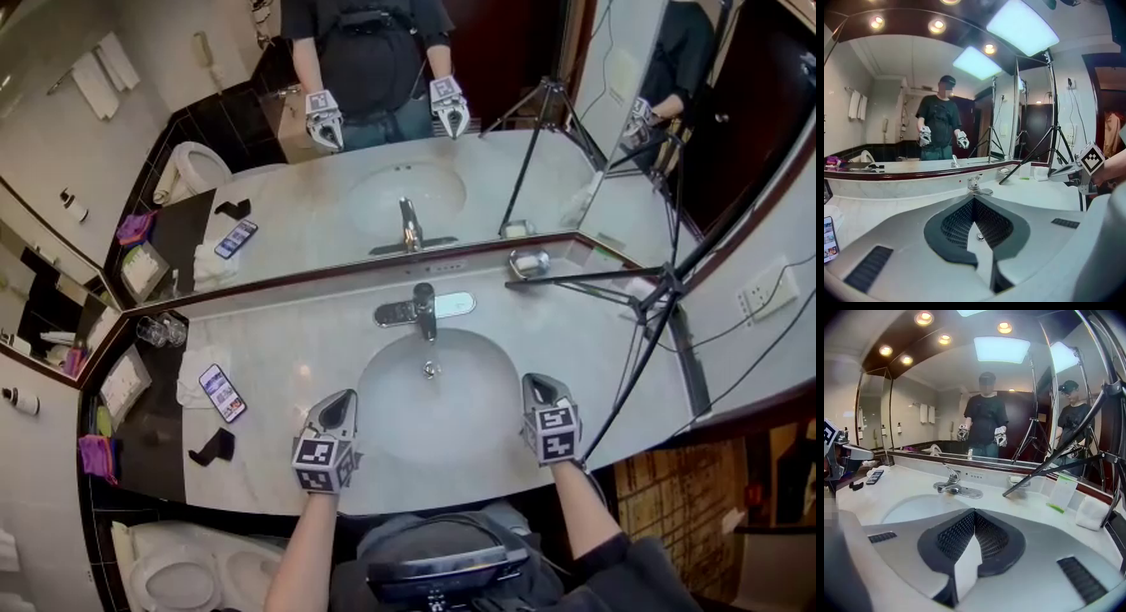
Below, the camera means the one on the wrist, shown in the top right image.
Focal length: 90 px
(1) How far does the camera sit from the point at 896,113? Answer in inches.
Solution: 47.0 in
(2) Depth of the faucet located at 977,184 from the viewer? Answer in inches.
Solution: 15.5 in
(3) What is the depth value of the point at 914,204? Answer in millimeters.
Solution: 310 mm
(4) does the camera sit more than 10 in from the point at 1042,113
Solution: Yes
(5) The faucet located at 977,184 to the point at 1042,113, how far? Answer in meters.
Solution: 0.991 m
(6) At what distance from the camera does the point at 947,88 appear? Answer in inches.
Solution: 34.6 in
